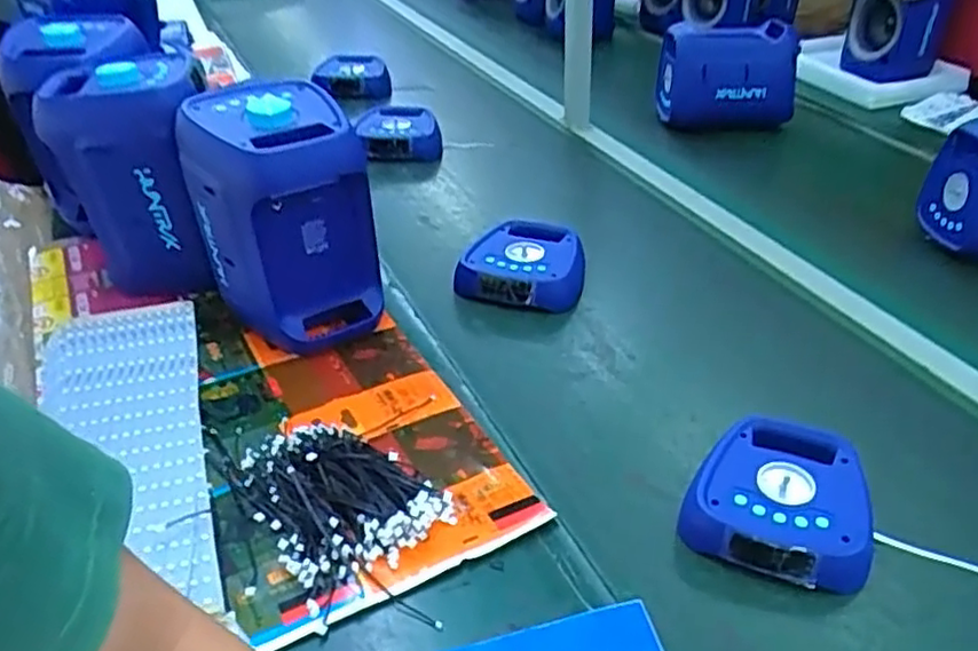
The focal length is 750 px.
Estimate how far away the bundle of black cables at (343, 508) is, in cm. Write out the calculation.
Edges: (204, 432), (325, 615)
Actual size ≈ 19.7 cm
Size in pixels = √((325 − 204)² + (615 − 432)²) = 219 px
Distance = focal length × actual size / size in pixels = 750 × 19.7 / 219 = 67.5 cm
